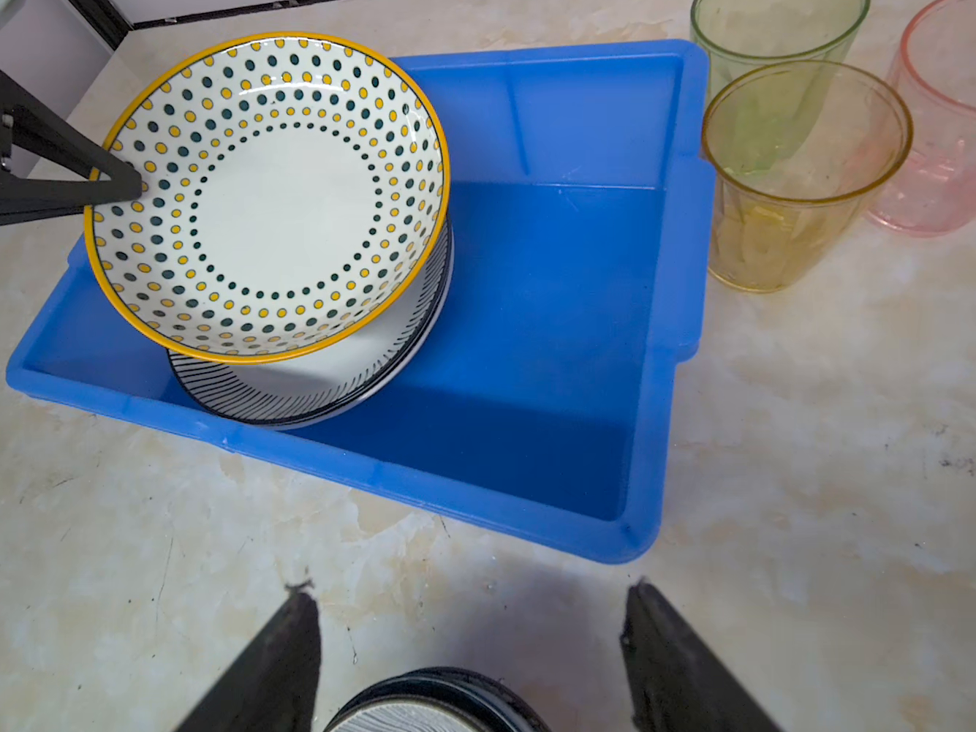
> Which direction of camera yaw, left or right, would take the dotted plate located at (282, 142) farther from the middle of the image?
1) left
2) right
2
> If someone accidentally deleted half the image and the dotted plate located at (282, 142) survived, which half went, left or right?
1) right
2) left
1
